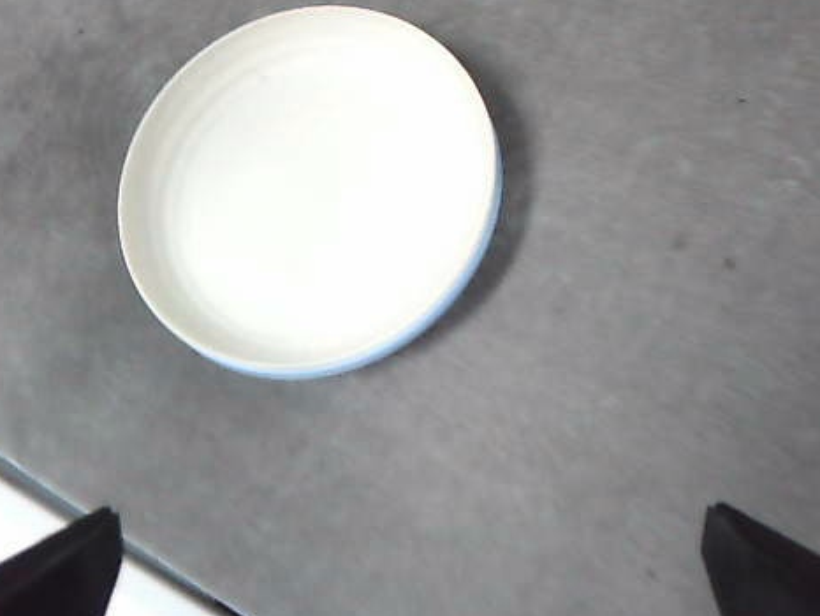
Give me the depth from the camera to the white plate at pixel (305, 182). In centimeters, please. 43 centimeters
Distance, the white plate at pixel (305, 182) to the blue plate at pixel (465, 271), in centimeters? 11 centimeters
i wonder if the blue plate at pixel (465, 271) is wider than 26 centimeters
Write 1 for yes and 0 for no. 0
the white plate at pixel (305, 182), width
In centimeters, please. 20 centimeters
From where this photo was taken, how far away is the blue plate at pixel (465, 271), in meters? 0.38 meters
